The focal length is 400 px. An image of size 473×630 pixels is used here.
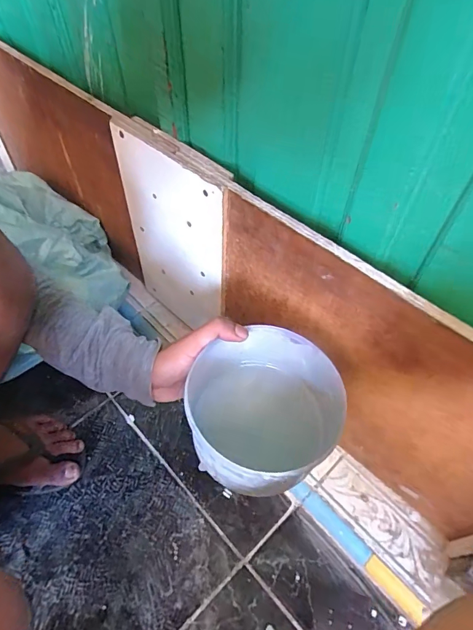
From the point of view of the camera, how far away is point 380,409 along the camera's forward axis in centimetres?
44.3

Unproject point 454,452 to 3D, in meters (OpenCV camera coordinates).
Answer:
(0.214, 0.134, 0.392)

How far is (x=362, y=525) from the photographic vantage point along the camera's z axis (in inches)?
20.21

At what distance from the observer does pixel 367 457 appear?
531mm

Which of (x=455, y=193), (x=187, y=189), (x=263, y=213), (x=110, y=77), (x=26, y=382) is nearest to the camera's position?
(x=455, y=193)

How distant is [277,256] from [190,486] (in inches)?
13.64

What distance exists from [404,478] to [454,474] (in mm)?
97

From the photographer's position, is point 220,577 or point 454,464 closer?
point 454,464

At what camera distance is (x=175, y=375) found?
380 millimetres

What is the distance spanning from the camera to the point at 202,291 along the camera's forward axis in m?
0.56

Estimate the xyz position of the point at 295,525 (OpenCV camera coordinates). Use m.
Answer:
(0.077, 0.277, 0.526)

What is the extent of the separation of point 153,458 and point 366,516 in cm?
29.9

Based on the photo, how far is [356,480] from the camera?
1.787ft

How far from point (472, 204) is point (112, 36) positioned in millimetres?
455

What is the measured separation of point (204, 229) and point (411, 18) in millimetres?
271

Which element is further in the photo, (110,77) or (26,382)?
(26,382)

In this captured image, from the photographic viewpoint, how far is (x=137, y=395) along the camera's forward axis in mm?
406

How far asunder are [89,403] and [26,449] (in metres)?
0.11

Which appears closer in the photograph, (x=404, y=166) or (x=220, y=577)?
(x=404, y=166)

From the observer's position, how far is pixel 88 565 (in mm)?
497

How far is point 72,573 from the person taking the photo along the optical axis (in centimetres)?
49.2

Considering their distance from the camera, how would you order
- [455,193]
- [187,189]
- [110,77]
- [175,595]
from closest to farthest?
[455,193] < [187,189] < [175,595] < [110,77]

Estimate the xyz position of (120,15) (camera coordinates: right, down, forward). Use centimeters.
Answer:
(-13.0, -33.7, 45.0)
